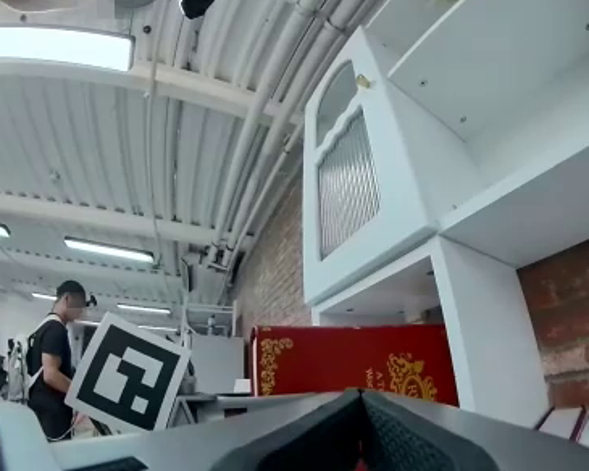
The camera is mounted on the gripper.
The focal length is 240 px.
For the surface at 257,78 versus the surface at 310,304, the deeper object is the surface at 257,78.
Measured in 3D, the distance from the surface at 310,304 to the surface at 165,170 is 246.8 centimetres.
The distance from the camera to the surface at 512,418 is 13.5 centimetres.
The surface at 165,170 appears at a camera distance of 238.6 centimetres.
